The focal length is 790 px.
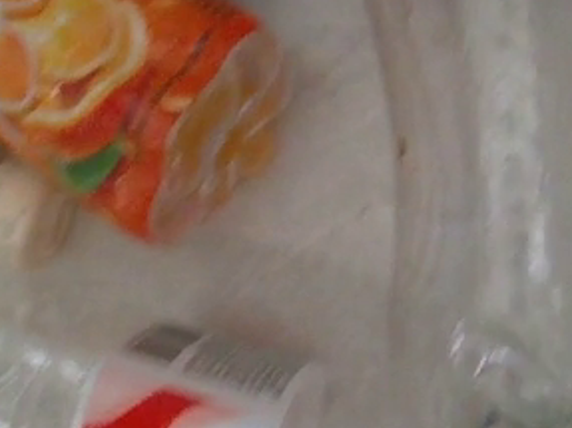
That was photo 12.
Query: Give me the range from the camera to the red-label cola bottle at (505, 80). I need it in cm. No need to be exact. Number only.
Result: 17
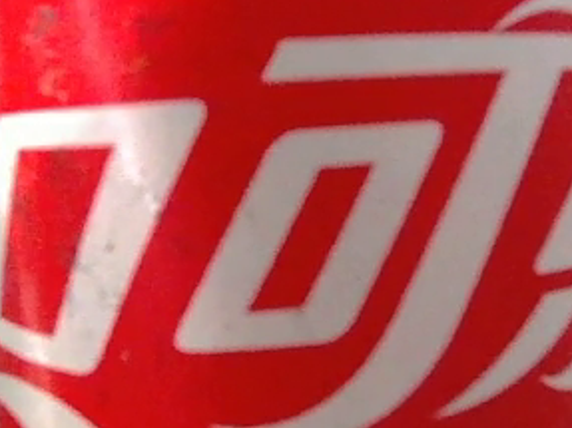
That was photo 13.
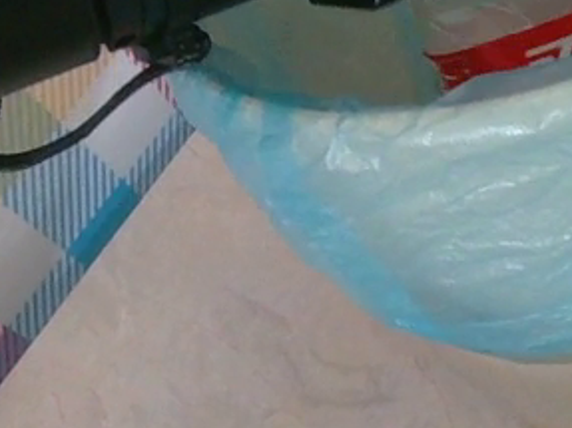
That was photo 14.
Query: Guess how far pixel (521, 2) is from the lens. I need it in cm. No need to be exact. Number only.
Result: 28
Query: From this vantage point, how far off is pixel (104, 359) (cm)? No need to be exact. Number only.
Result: 61
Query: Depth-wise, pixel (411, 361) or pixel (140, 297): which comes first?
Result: pixel (411, 361)
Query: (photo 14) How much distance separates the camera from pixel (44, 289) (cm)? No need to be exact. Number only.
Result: 74
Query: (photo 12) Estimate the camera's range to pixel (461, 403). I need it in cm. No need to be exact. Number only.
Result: 17
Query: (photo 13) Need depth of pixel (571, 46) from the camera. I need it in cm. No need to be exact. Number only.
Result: 5
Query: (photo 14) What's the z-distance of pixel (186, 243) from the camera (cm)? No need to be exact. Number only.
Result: 64
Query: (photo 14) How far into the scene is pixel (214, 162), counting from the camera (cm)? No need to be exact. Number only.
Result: 68
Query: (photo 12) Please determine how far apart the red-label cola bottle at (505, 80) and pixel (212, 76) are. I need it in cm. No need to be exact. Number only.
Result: 6
